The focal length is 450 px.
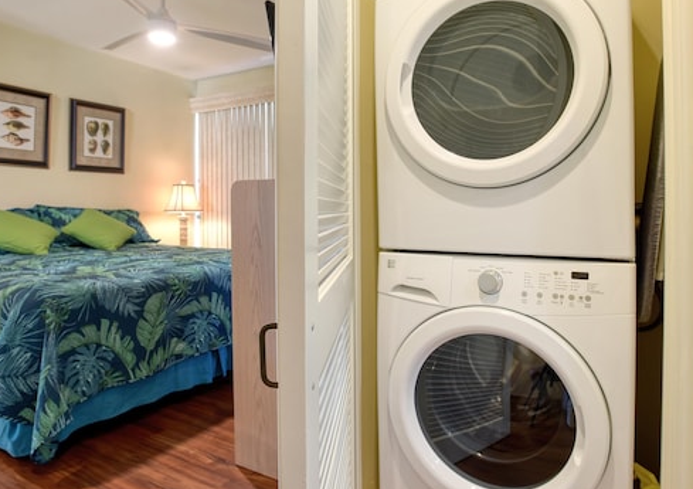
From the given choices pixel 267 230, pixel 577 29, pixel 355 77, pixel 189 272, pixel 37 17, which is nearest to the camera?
pixel 577 29

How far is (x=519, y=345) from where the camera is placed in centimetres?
117

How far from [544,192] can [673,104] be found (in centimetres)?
33

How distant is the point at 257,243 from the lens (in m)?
1.74

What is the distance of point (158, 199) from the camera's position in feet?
15.0

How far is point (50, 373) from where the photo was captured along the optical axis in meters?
1.74

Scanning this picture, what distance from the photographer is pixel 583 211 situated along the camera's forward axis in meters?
1.09

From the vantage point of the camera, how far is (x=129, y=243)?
3.88 meters

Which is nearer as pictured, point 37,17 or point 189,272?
point 189,272

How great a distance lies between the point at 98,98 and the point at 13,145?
0.85 metres

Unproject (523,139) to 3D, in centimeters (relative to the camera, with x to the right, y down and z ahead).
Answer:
(46, -27, 116)

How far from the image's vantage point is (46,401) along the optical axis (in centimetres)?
172

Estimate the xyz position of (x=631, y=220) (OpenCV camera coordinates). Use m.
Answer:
(0.66, -0.06, 1.05)

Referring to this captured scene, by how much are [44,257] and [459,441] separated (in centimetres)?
294

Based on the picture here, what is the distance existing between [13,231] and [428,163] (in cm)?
317

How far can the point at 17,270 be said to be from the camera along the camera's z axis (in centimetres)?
229

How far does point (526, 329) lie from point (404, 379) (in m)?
0.36

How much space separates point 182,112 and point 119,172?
983mm

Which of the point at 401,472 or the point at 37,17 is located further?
the point at 37,17

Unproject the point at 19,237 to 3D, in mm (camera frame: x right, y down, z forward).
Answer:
(-2273, -51, 3088)

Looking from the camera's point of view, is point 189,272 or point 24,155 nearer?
point 189,272

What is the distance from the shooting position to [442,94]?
1243 mm

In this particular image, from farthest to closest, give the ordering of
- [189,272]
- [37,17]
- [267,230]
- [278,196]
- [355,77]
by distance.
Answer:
[37,17], [189,272], [267,230], [355,77], [278,196]
